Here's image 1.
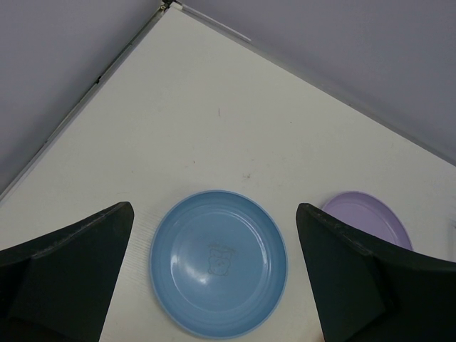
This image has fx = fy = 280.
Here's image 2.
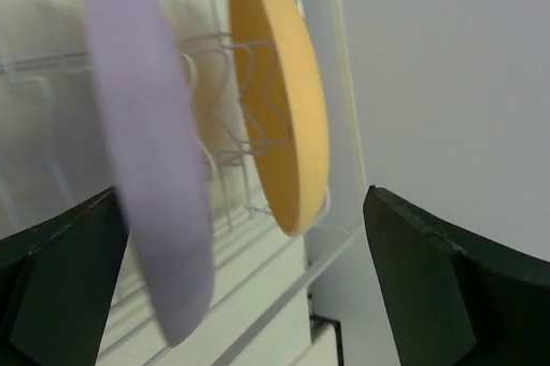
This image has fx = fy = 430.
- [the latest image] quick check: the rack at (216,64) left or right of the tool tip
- left
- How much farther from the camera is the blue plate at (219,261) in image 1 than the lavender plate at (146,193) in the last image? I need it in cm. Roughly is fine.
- 27 cm
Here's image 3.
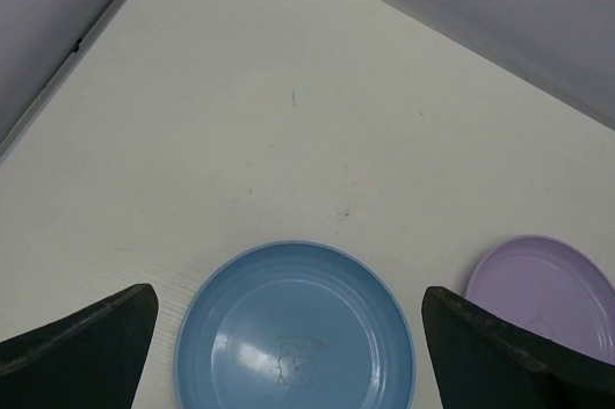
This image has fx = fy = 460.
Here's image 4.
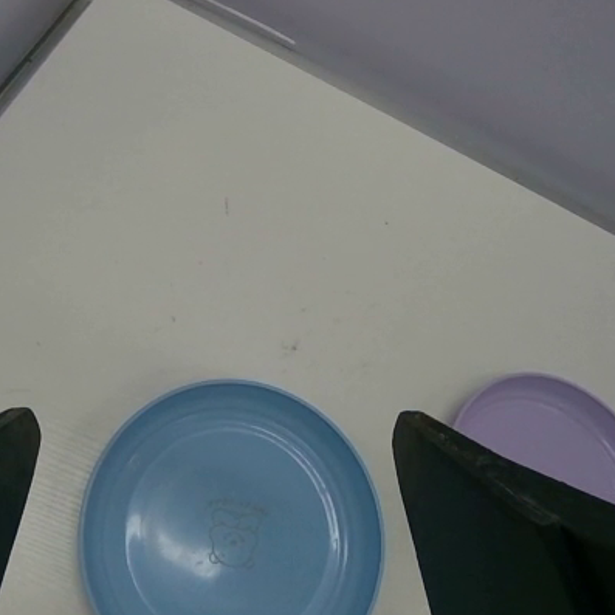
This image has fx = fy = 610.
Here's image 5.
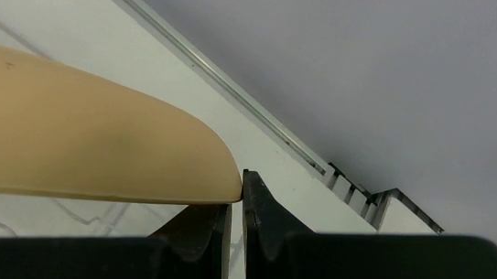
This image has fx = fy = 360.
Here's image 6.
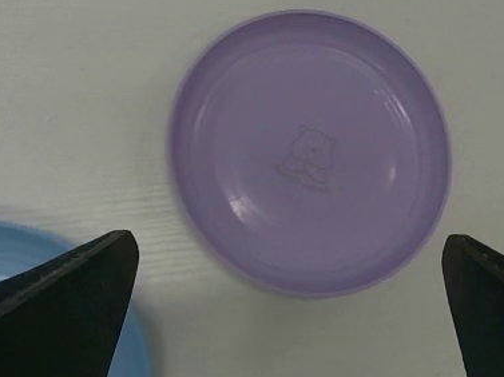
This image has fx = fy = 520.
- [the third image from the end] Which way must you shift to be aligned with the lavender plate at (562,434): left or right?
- right
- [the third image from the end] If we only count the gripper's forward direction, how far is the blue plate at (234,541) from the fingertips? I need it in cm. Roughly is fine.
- ~7 cm
